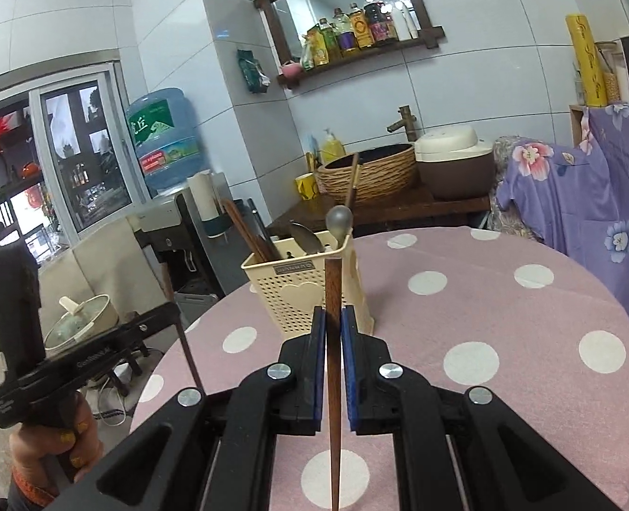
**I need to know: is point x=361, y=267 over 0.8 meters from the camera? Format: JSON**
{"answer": false}

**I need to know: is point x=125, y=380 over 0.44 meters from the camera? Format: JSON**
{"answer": true}

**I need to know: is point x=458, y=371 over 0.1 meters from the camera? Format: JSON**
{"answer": true}

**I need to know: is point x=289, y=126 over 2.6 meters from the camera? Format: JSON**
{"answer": false}

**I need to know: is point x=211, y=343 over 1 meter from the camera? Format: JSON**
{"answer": false}

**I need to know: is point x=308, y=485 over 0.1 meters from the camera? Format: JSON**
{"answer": true}

